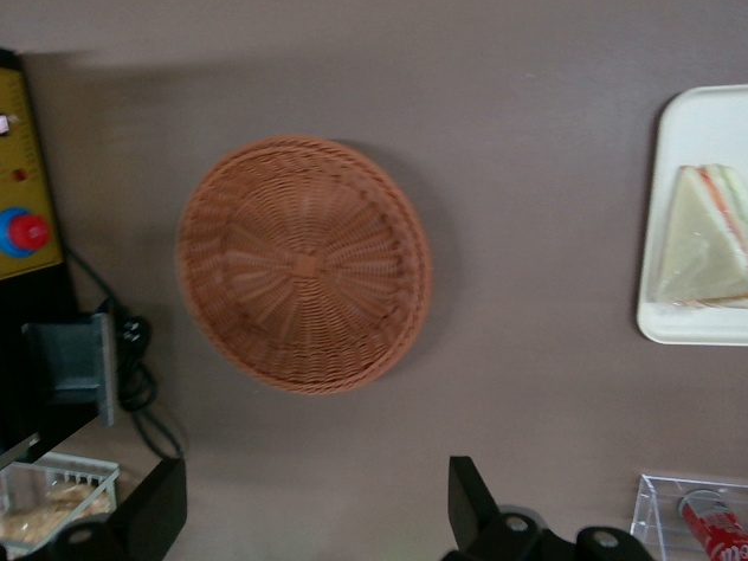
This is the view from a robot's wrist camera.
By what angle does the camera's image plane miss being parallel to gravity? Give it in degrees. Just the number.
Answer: 72
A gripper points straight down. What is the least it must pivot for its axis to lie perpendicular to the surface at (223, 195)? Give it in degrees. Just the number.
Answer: 52
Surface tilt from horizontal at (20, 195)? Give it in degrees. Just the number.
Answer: 85
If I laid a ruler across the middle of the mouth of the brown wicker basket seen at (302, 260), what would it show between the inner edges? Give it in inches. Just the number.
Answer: 10.7
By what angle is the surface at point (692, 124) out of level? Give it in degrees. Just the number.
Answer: 1
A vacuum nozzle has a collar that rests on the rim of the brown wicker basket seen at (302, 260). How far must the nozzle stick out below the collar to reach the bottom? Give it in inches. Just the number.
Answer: 1.7
